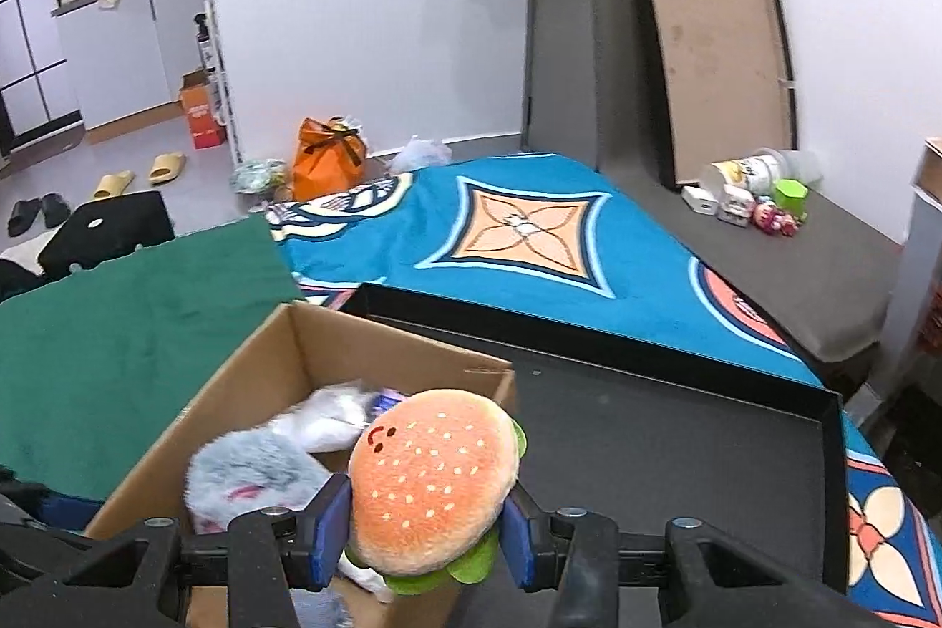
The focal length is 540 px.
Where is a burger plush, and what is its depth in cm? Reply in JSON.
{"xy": [435, 463], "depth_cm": 12.1}
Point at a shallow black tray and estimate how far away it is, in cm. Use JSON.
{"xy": [646, 435], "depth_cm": 34.3}
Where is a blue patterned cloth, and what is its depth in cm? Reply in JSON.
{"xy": [526, 234], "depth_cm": 52.3}
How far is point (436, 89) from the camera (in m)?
1.421
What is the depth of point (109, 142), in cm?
203.9
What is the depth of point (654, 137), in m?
0.656
